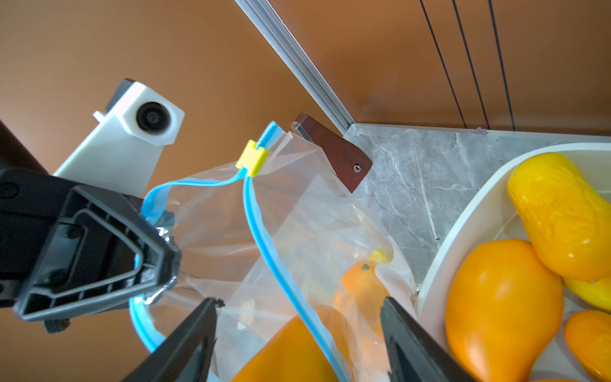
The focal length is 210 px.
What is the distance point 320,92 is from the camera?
61.8 cm

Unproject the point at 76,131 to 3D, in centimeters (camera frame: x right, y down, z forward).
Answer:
(-44.1, -10.1, 42.5)

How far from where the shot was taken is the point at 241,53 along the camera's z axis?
0.530m

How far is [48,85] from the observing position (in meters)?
0.392

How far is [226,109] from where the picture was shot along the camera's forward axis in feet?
1.791

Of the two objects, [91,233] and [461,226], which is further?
[461,226]

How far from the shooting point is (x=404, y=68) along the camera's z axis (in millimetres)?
402

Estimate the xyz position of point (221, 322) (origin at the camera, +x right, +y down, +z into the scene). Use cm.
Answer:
(-5.0, 8.2, 13.9)

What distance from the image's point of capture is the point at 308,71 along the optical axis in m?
0.589

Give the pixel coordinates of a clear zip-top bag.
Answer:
[297,204]

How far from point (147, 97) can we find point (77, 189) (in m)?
0.066

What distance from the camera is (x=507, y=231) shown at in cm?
27.4

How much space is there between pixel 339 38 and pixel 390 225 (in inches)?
14.57

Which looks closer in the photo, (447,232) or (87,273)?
(87,273)

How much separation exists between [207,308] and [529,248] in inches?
11.72

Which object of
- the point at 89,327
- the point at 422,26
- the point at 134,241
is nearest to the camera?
the point at 134,241

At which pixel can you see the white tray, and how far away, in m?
[440, 272], 0.247 m

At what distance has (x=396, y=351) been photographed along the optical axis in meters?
0.084

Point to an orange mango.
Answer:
(287, 350)

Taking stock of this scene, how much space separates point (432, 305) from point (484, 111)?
12.88 inches
